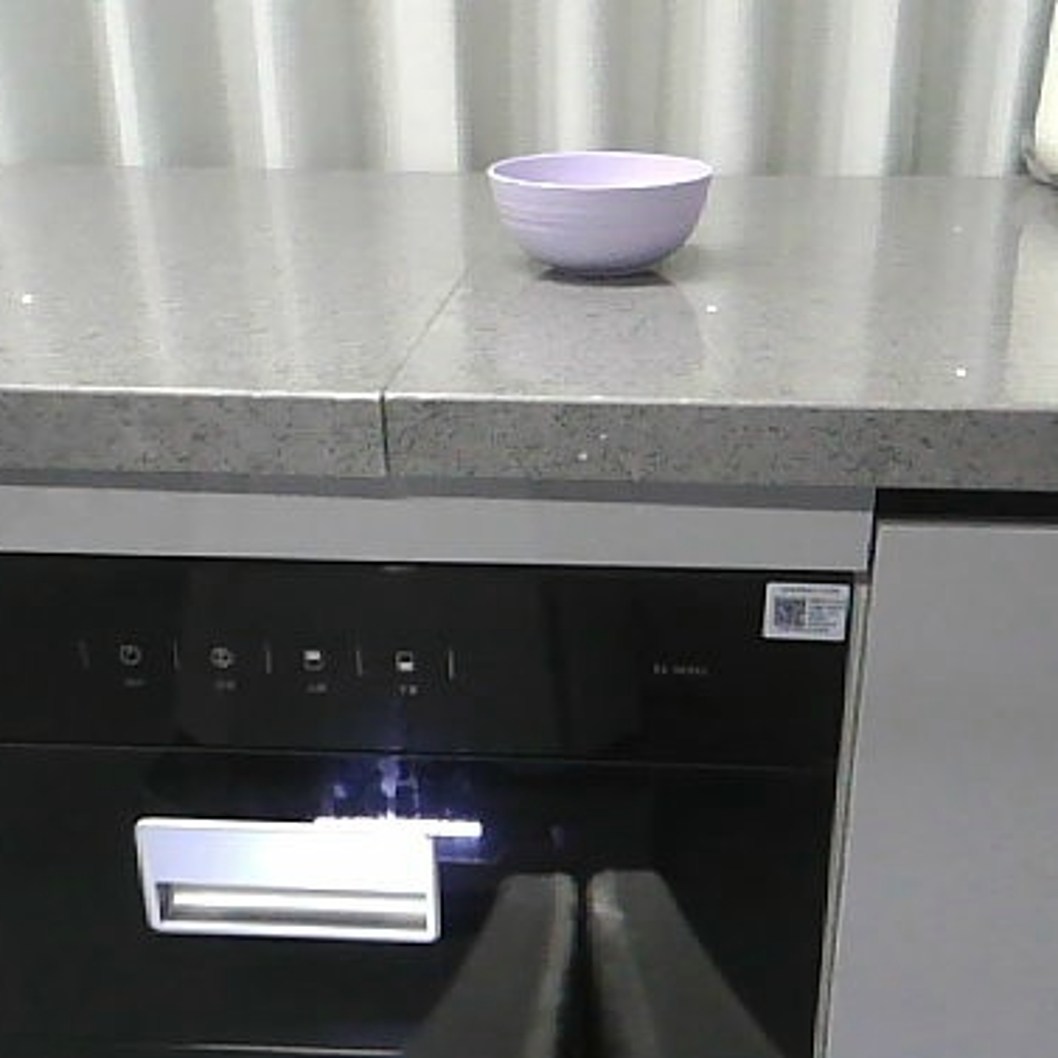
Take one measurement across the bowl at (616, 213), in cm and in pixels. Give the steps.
Real span ≈ 11.4 cm
Endpoints: (500, 213), (700, 213)
Apparent span = 700 − 500 = 200 px
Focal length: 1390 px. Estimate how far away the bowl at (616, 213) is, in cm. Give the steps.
Distance = focal length × real span / apparent span = 1390 × 11.4 / 200 = 79.2 cm
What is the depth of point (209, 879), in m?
0.765
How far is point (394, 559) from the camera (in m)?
0.667
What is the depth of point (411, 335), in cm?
71.1
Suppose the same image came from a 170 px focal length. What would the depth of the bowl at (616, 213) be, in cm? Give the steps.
Distance = focal length × real span / apparent span = 170 × 11.4 / 200 = 9.7 cm
